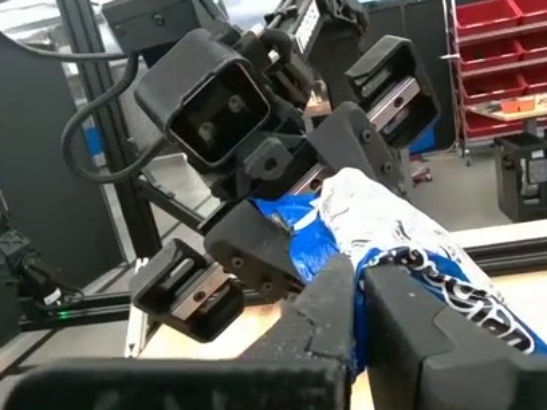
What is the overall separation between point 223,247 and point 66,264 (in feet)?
10.264

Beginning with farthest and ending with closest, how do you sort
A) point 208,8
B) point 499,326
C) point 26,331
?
point 26,331, point 208,8, point 499,326

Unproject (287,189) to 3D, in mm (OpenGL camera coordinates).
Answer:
(7, 8, -214)

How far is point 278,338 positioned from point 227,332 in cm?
60.2

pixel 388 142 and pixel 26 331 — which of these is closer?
pixel 388 142

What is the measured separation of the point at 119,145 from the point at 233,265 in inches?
20.29

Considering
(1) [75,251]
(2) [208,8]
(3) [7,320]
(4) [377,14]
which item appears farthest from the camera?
(4) [377,14]

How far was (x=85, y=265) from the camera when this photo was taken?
10.311 feet

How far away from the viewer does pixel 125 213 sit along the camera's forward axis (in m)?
0.680

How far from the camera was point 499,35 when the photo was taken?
356.8cm

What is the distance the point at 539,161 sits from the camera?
8.057 ft

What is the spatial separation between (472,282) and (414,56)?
14.5 centimetres

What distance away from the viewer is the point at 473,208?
9.547 feet

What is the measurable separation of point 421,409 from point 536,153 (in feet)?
9.421

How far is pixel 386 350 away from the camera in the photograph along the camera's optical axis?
0.073m

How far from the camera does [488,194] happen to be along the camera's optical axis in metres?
3.094

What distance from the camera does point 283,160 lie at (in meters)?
0.210

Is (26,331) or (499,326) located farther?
(26,331)

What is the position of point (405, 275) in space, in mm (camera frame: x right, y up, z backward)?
(27, -15, -88)

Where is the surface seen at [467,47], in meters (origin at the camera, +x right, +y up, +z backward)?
(1.755, 1.426, -3.743)

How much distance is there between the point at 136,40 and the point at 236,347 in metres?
0.455

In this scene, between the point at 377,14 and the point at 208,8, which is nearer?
the point at 208,8

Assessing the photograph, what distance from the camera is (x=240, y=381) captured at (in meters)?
0.035
